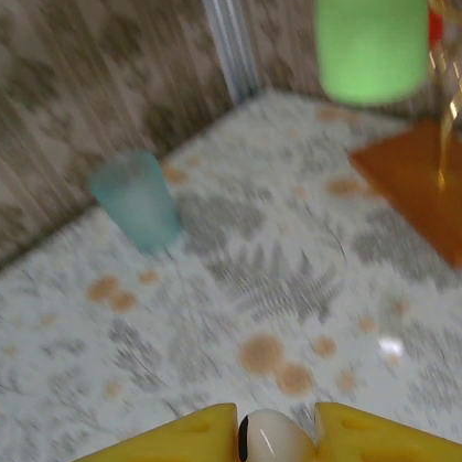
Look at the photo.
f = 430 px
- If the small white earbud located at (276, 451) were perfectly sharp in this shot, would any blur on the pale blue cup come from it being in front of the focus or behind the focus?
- Behind the focus
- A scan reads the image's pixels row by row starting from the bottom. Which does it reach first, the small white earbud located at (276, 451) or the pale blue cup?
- The small white earbud
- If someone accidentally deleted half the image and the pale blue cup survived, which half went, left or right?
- Right
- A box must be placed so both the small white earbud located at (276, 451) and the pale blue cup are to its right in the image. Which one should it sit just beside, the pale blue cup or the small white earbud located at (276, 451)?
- The pale blue cup
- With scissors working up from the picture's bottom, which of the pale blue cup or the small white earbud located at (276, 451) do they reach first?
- The small white earbud
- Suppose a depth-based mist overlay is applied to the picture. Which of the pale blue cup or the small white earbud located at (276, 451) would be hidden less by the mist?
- The small white earbud
